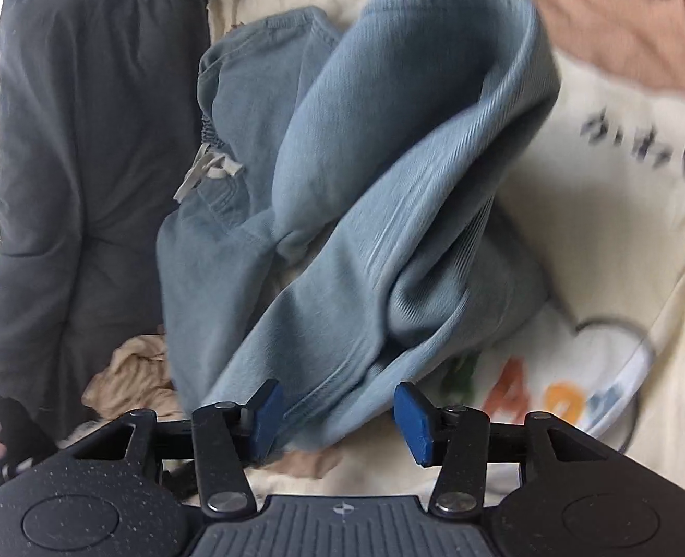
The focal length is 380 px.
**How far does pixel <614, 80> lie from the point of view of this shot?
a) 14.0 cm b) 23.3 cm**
a

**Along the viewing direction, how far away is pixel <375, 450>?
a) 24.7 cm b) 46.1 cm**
a

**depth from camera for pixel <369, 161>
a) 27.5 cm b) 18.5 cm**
b

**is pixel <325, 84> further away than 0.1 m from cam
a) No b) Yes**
b

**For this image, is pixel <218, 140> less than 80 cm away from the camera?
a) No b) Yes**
b

